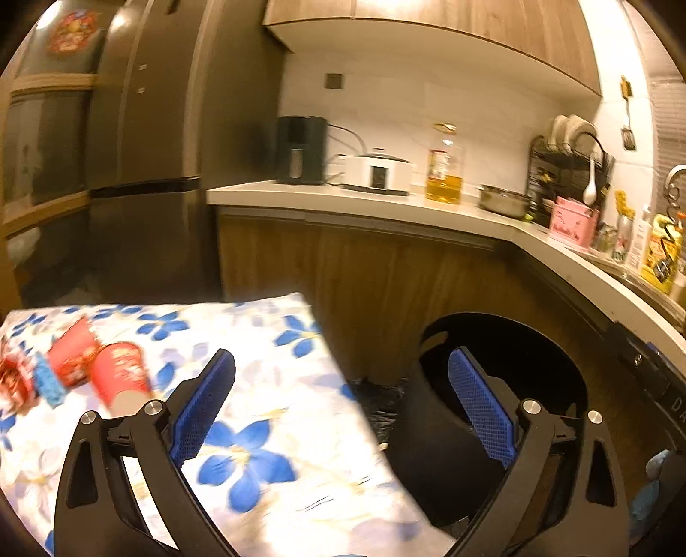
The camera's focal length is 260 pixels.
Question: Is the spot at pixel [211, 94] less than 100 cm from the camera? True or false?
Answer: true

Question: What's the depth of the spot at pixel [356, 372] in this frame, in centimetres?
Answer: Measured from the camera, the spot at pixel [356, 372] is 97.6 cm away.

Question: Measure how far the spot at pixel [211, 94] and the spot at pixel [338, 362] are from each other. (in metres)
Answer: The spot at pixel [211, 94] and the spot at pixel [338, 362] sit about 1.043 m from each other.

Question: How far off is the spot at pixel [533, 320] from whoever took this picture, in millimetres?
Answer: From where the picture was taken, the spot at pixel [533, 320] is about 533 mm away.

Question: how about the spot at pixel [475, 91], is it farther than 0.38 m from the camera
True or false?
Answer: true

